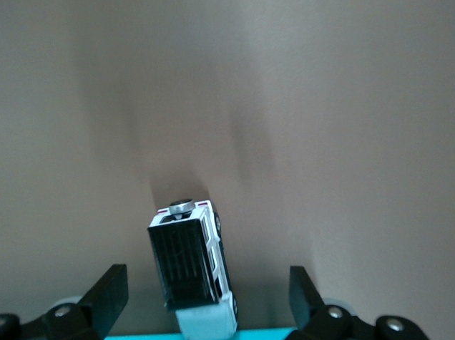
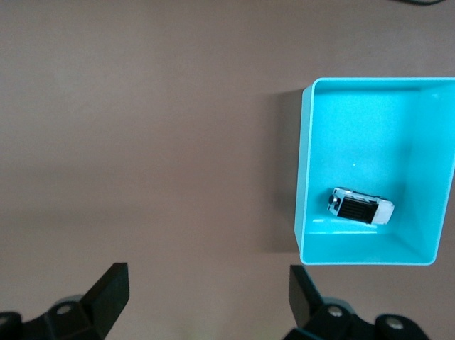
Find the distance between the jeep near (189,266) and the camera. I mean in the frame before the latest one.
around 19 centimeters
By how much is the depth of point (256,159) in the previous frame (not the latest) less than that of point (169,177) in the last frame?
31 centimeters
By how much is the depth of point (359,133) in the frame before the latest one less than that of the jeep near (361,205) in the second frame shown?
27 centimeters
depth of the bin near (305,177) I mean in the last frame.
around 46 centimeters
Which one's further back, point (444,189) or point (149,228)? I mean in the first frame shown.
point (444,189)
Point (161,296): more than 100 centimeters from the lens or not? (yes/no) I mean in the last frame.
no
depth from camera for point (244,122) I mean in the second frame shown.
around 54 centimeters
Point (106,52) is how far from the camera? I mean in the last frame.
around 51 centimeters
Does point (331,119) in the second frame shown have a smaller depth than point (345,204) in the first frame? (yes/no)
no
